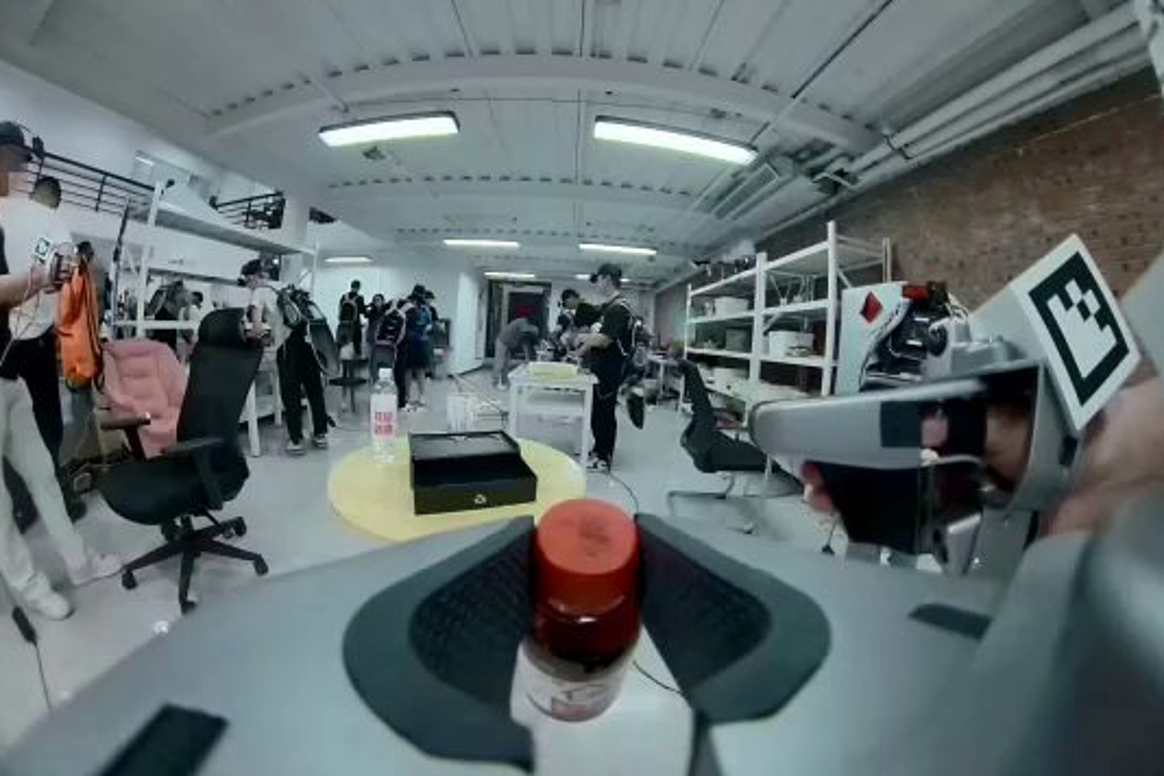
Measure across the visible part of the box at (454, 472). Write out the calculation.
True size ≈ 25.6 cm
Edges: (410, 474), (530, 469)
Size in the image = √((530 − 410)² + (474 − 469)²) = 120 px
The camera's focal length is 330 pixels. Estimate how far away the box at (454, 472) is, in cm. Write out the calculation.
Distance = focal length × true size / size in the image = 330 × 25.6 / 120 = 70.4 cm
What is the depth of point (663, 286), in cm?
490.4
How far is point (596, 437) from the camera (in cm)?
251.6
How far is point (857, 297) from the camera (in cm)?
176.1
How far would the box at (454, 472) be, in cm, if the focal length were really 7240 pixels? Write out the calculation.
Distance = focal length × true size / size in the image = 7240 × 25.6 / 120 = 1544.5 cm
